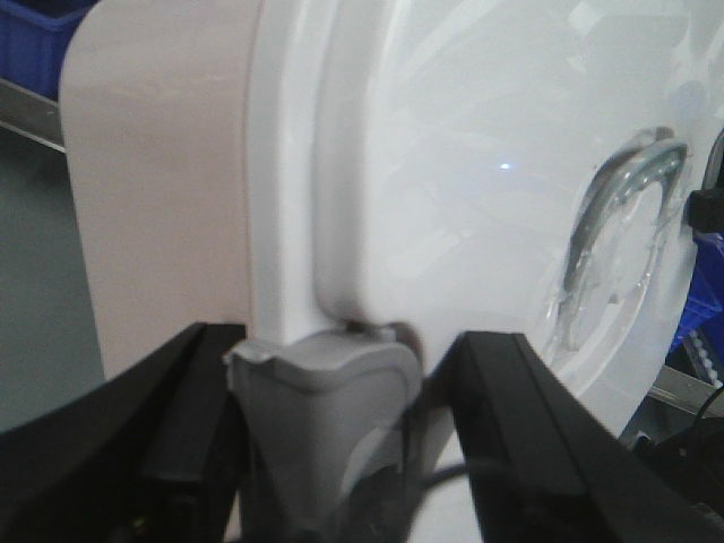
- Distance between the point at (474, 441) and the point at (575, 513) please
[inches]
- They're about 1.2 in apart.
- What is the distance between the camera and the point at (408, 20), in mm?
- Maybe 89 mm.
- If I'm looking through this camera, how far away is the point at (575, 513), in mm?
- 68 mm, roughly.
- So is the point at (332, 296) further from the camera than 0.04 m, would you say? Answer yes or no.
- Yes
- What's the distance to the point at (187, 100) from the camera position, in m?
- It's 0.097 m away.
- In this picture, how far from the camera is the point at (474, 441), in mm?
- 97 mm, roughly.
